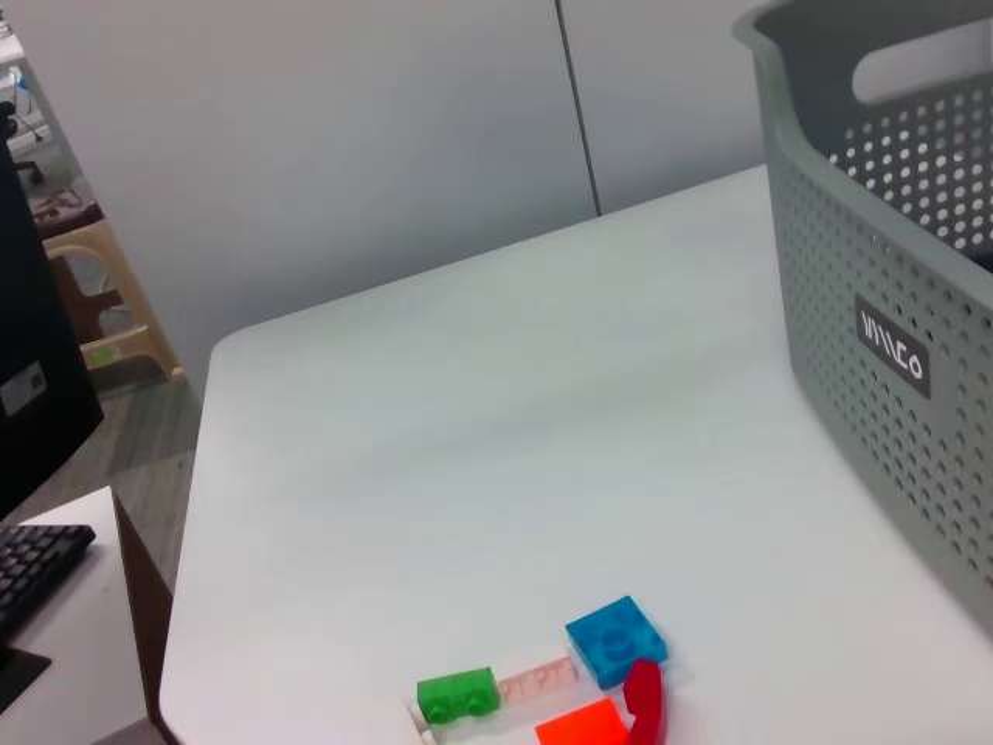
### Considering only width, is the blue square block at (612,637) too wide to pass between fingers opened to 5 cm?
No

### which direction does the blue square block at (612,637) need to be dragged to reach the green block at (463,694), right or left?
left

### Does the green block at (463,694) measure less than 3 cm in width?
Yes

